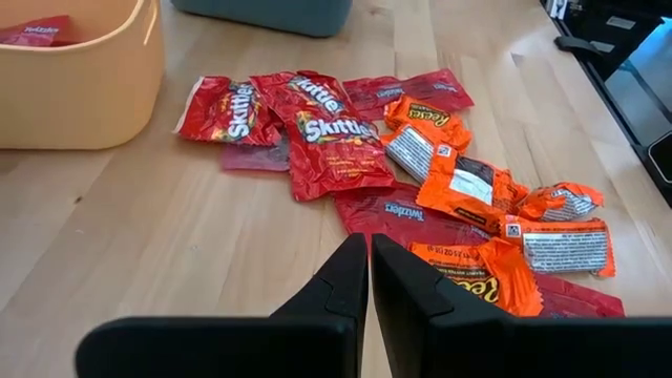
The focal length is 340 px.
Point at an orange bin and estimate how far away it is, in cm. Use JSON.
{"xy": [78, 88], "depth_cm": 17.1}
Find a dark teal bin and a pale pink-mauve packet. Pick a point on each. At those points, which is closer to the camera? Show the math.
Dark teal bin: pixel (311, 17), depth ≈ 32.7 cm
Pale pink-mauve packet: pixel (259, 158), depth ≈ 23.1 cm
Compare the depths: 23.1 < 32.7
Closer to the camera: pale pink-mauve packet
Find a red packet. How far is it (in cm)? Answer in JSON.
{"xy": [433, 87], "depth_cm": 31.4}
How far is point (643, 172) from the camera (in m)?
0.299
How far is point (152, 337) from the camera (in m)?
0.034
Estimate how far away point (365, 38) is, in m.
0.366
